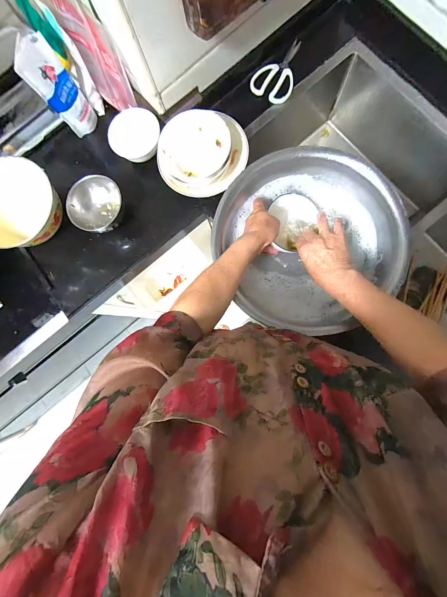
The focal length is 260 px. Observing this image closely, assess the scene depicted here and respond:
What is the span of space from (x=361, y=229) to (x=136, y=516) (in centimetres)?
56.4

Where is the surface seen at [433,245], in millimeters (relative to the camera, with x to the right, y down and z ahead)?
(585, -146, 716)

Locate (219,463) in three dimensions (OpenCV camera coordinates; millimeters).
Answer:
(-2, 117, 182)

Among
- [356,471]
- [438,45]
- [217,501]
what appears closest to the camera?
[217,501]

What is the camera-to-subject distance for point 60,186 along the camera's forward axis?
2.180 ft

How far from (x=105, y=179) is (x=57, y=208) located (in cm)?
12.5

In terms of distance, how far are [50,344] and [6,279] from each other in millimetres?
192

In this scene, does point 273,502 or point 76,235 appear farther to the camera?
point 76,235

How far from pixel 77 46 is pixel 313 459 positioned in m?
0.794

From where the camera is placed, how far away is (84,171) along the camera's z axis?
688mm

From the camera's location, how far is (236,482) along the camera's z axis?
0.180m

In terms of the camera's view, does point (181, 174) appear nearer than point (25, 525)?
No

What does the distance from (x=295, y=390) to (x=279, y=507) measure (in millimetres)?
104

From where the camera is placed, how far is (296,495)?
0.172 metres

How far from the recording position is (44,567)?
134 millimetres

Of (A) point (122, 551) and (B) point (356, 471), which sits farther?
(B) point (356, 471)

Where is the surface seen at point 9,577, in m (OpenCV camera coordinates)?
(-0.108, 0.140, 0.130)

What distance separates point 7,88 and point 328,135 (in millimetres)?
875

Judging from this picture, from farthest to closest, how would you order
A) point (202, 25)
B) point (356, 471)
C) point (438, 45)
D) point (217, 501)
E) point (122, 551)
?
point (438, 45) > point (202, 25) > point (356, 471) > point (217, 501) > point (122, 551)

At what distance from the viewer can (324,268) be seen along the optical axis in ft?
1.440

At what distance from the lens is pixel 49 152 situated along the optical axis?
621 millimetres

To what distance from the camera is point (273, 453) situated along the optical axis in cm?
19.9

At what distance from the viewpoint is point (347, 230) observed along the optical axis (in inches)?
20.01
